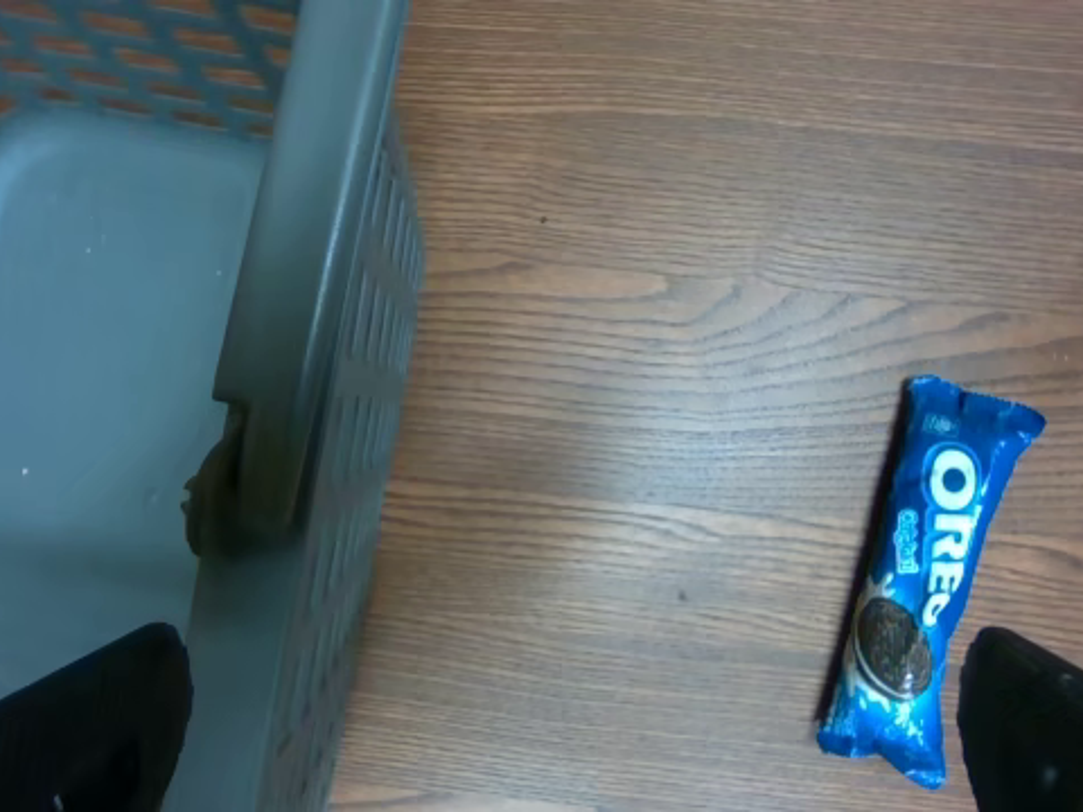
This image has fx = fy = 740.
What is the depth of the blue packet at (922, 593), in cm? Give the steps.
True size ≈ 18.8 cm
Opposite edges: (877, 754), (978, 396)
Apparent size = √((978 - 877)² + (754 - 396)²) = 372 px
Distance from the camera = focal length × true size / apparent size = 740 × 18.8 / 372 = 37.4 cm
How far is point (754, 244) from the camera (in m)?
0.399
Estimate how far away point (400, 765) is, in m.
0.388
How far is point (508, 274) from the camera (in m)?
0.396
